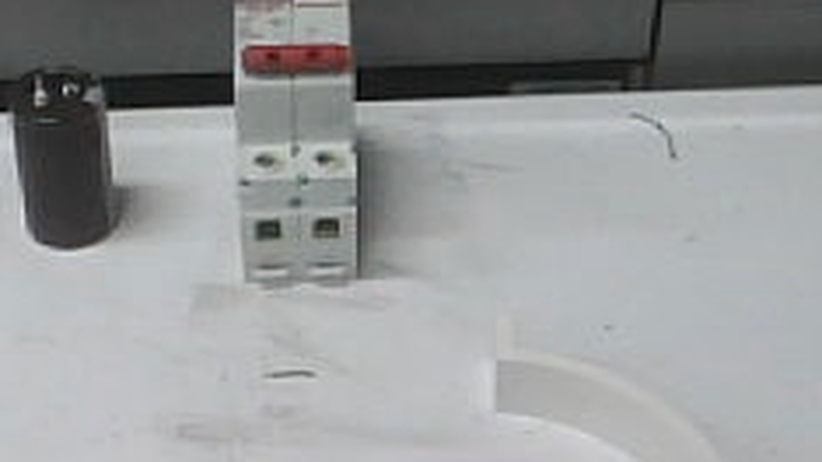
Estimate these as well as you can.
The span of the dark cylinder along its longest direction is 6 centimeters.
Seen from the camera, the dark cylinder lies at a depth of 51 centimeters.
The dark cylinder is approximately 3 centimeters in width.
